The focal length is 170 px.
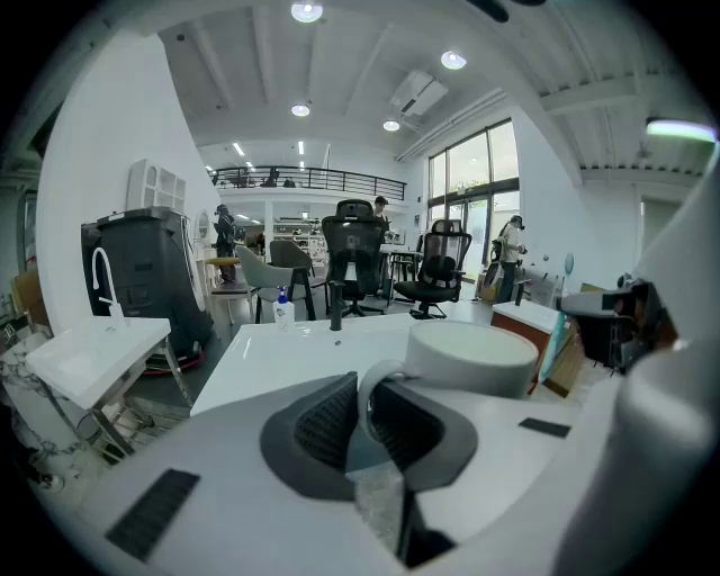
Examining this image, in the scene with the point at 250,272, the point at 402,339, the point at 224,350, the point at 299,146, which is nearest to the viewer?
the point at 402,339

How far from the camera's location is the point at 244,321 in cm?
157.7

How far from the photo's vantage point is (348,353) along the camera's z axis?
1.586 ft

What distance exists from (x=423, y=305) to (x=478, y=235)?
3919 millimetres

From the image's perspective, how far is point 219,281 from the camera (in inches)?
113.72

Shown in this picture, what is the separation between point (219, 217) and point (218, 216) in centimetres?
7.3

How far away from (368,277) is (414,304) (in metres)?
1.303

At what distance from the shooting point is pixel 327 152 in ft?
17.023

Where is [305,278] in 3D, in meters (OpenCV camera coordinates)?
(-0.378, -0.071, 1.124)

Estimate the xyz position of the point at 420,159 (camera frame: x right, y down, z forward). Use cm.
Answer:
(220.2, -483.3, 522.8)

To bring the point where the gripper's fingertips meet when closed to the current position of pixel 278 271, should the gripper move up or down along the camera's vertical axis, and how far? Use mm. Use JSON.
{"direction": "up", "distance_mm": 158}

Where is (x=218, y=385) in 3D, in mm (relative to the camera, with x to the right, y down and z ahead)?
(-324, 221, 289)

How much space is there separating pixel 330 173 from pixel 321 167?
49.8cm

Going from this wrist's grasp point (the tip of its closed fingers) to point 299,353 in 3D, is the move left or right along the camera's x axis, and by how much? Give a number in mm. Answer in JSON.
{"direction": "left", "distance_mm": 185}

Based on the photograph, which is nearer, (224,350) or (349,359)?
(349,359)

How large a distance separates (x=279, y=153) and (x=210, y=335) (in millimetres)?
6599

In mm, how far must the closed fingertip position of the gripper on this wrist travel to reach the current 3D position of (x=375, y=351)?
413

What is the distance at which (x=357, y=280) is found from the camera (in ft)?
4.670

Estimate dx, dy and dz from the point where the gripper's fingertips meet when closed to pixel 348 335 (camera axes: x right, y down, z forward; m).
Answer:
(-0.052, 0.110, 0.467)

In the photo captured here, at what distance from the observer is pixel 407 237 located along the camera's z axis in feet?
20.498

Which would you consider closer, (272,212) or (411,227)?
(272,212)

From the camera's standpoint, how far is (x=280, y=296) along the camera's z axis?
20.33 inches

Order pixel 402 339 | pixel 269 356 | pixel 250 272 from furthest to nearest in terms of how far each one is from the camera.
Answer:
pixel 250 272, pixel 402 339, pixel 269 356

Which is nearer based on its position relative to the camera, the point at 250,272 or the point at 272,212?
the point at 250,272

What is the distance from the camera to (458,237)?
5.022ft

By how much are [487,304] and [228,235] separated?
5126mm

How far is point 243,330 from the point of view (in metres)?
0.531
